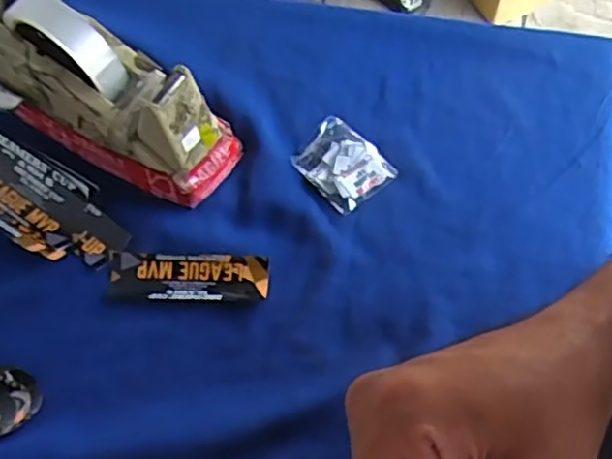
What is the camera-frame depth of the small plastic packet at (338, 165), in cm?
54.2
